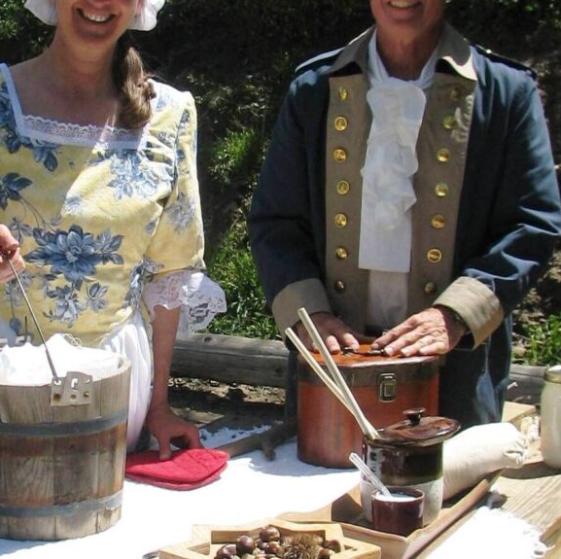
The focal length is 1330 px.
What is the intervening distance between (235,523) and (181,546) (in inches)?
5.1

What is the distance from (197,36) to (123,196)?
19.5 feet

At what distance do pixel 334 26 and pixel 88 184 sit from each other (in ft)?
18.2

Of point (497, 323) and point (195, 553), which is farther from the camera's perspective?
point (497, 323)

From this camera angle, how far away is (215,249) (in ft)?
24.1

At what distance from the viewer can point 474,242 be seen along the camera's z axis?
9.28 ft

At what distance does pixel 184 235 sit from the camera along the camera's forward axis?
8.97ft

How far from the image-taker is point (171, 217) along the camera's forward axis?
273 centimetres

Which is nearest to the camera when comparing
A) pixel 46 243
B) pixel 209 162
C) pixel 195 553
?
pixel 195 553

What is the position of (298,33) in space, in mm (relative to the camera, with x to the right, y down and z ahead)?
(105, -1475, 8033)

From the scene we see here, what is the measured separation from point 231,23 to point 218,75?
1.27 feet

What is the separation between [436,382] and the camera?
2576 millimetres

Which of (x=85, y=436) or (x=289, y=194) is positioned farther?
(x=289, y=194)

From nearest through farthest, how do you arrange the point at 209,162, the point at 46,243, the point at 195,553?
the point at 195,553 → the point at 46,243 → the point at 209,162

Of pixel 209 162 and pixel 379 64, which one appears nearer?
pixel 379 64

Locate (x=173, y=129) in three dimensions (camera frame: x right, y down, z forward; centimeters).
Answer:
(-22, -31, 276)

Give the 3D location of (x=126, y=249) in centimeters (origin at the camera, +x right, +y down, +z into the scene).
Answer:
(-31, -6, 265)

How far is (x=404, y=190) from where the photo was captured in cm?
279

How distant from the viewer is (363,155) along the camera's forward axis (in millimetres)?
2826

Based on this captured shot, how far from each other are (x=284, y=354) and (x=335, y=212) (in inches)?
133

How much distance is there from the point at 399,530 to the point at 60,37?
3.94 feet

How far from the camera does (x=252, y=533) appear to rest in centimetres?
197

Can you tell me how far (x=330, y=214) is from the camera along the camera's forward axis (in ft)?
9.39
